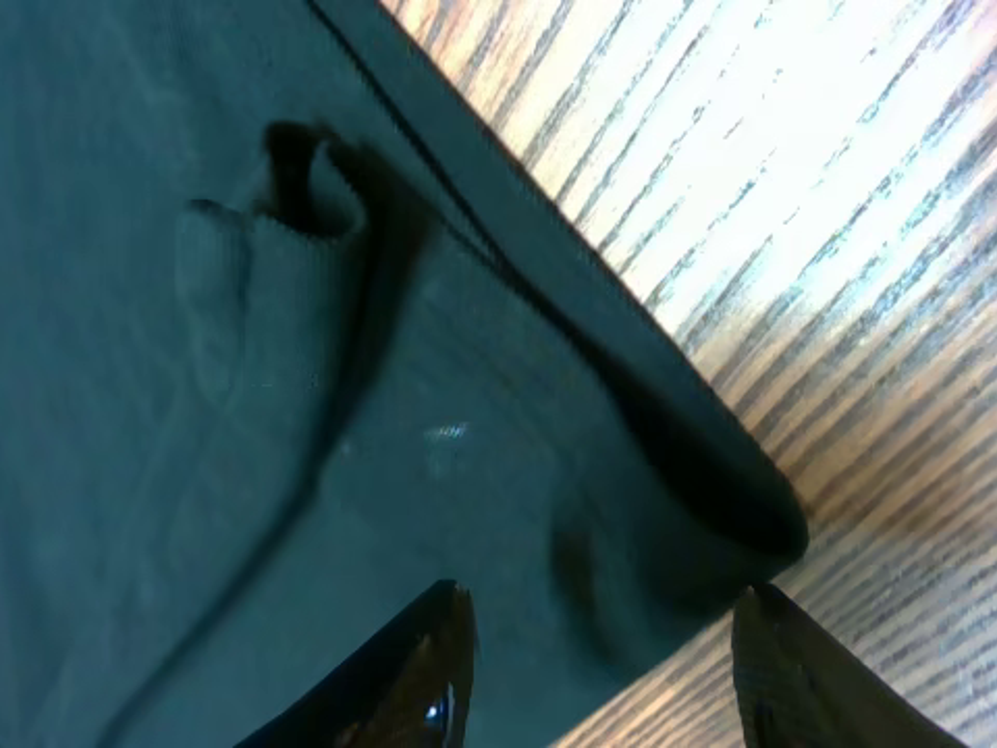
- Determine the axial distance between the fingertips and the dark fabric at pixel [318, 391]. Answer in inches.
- 2.2 inches.
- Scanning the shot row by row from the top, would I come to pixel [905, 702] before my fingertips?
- No.
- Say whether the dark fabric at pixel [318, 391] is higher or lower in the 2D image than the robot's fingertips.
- Higher.
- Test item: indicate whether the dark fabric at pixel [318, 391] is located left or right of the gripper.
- Left.
